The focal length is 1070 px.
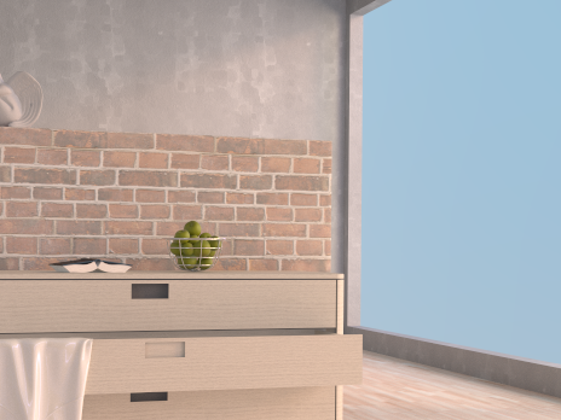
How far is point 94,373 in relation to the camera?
275 centimetres

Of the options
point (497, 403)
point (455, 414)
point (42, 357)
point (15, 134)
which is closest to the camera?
point (42, 357)

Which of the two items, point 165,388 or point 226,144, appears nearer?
point 165,388

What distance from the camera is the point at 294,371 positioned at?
9.55 ft

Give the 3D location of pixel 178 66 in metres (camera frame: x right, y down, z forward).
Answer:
(-0.69, -0.96, 7.26)

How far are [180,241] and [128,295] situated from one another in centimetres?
30

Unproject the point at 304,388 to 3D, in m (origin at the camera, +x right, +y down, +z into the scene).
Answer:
(0.07, 0.52, 3.14)

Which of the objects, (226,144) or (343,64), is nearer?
(226,144)

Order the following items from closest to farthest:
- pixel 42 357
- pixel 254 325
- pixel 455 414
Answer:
pixel 42 357 → pixel 254 325 → pixel 455 414

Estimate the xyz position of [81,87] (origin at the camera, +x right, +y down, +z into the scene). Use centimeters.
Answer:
(-130, -80, 706)

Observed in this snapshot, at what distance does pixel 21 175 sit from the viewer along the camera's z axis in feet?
11.0

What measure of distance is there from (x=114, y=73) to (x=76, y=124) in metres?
0.43

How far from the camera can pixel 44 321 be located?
2.92m

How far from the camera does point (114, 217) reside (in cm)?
344

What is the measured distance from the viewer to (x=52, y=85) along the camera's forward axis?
7.00 m

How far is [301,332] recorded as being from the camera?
3.29m

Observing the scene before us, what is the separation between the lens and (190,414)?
9.95 feet

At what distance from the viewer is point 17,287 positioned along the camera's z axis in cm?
290

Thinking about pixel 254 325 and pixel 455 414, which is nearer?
pixel 254 325

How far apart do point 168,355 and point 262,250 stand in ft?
2.78

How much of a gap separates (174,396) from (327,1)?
505 centimetres

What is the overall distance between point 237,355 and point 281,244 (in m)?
0.80

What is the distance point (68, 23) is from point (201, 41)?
2.92 feet
